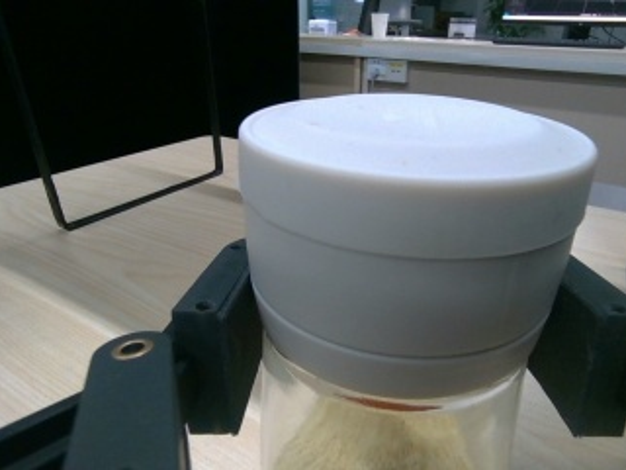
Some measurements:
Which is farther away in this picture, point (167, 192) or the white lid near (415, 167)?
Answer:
Point (167, 192)
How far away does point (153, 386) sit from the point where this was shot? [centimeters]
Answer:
6 cm
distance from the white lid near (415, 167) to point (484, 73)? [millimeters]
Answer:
1727 mm
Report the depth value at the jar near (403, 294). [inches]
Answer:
2 in
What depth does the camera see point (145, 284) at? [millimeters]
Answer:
327 mm
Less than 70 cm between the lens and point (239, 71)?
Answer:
No
